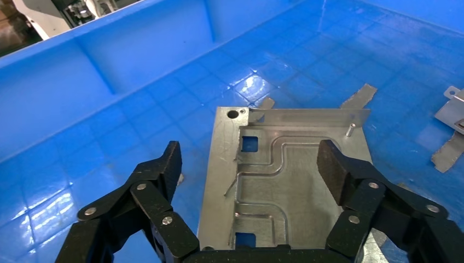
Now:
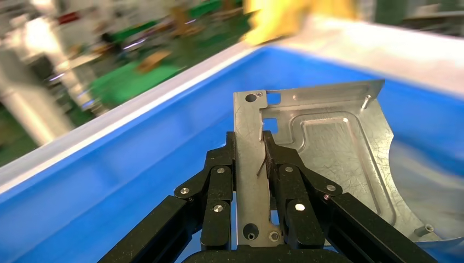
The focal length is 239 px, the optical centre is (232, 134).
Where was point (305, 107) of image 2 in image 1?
moved
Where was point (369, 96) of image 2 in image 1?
moved
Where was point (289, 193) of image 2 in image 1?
on the gripper
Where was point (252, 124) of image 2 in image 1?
moved
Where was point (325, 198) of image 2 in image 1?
on the gripper
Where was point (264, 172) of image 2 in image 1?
moved
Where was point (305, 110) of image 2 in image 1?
moved
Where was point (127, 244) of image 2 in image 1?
on the gripper
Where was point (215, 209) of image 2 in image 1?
on the gripper
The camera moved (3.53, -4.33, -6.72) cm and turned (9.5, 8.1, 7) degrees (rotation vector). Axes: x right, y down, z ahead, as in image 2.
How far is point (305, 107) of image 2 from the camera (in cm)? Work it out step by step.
In image 1: it moved, so can't triangulate
Depth ~ 19.4 cm
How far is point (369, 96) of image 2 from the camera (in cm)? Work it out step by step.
In image 1: it moved, so can't triangulate
Depth ~ 19.0 cm
